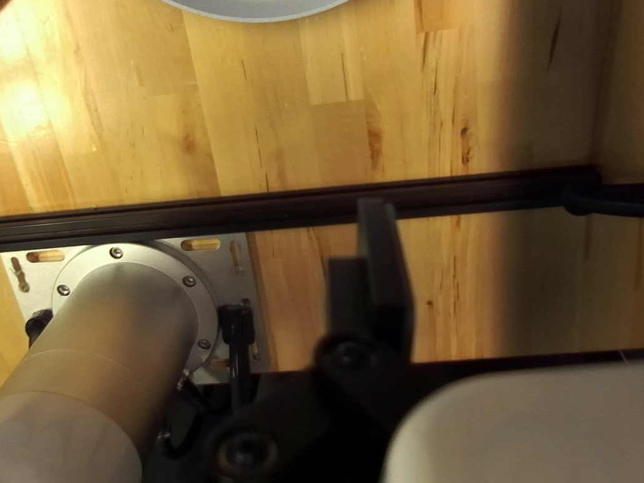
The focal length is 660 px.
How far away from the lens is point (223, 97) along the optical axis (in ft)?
1.41

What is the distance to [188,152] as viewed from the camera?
0.45 metres

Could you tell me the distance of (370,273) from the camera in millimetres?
118

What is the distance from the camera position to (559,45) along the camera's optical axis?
15.86 inches

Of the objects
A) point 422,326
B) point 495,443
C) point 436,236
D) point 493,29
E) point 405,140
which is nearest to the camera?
point 495,443

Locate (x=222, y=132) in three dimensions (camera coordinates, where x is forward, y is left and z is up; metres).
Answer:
(0.440, 0.066, 0.073)

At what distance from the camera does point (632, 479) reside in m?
0.07

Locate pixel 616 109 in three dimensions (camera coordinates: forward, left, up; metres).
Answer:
(0.418, -0.184, 0.083)

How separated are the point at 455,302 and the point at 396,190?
0.330ft

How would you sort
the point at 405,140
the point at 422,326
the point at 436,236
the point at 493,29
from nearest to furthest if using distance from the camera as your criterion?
the point at 493,29, the point at 405,140, the point at 436,236, the point at 422,326

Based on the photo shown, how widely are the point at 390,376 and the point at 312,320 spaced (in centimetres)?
40.8

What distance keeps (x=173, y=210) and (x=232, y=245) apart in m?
0.05

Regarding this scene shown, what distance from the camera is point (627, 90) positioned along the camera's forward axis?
1.353ft

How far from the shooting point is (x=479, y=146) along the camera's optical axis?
0.43 meters

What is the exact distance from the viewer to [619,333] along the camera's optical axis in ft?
1.62

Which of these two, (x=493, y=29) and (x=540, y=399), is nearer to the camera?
(x=540, y=399)

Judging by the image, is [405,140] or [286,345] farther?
[286,345]

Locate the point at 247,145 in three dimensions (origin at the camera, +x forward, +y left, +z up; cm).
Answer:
(44.4, 5.0, 6.5)

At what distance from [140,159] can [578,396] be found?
1.356 ft

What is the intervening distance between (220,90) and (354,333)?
0.35 m

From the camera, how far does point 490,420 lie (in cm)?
7.4

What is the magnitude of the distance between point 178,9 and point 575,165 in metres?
0.27
